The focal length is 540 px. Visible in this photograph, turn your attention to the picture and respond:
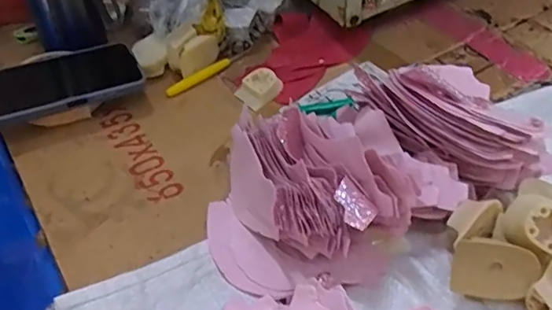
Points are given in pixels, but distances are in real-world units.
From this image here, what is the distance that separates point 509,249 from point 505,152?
6.9 centimetres

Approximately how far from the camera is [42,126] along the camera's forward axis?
506mm

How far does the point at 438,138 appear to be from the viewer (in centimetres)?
41.3

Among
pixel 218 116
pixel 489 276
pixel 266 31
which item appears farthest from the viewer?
pixel 266 31

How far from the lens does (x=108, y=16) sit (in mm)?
597

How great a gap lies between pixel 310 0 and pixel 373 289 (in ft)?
1.145

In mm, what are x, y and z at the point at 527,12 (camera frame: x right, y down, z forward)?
(292, -166, 625)

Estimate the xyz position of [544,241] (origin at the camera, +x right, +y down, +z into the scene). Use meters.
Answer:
(0.187, 0.060, 0.374)

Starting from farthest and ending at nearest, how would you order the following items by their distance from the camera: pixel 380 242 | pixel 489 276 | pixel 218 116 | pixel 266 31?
1. pixel 266 31
2. pixel 218 116
3. pixel 380 242
4. pixel 489 276

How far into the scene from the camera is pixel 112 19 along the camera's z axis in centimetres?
60.3

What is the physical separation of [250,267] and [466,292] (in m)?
0.157

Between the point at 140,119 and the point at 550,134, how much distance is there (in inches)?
15.11

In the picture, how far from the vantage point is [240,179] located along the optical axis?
1.445 feet

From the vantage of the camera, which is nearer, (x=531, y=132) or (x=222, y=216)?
(x=531, y=132)

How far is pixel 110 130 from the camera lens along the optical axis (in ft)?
1.714

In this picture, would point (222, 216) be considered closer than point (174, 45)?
Yes

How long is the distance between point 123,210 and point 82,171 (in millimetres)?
64

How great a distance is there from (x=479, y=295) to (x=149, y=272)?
0.787ft

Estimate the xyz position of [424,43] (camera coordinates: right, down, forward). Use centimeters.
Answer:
(16.3, -12.2, 59.2)

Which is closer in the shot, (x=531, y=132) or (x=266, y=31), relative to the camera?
(x=531, y=132)

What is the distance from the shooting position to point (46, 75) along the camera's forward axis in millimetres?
576

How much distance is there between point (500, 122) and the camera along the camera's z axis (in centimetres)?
38.7

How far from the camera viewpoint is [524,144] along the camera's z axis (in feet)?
1.254
